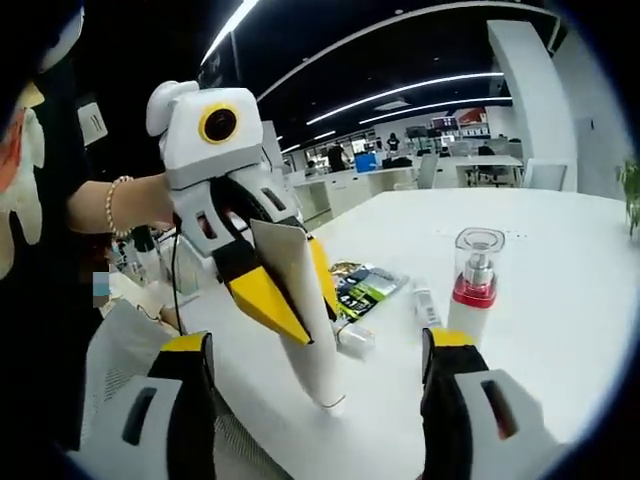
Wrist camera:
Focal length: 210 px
which of point 370,86 and point 328,232 does the camera see from farther away point 370,86
Can you tell how far point 306,145 is from the camera? Use feet. Just the number. 18.5
Point 378,138 or point 318,186: which one is nearer the camera? point 318,186
Based on this photo, what's the distance between point 318,186 and point 306,145? Use feet. Just the number. 7.7
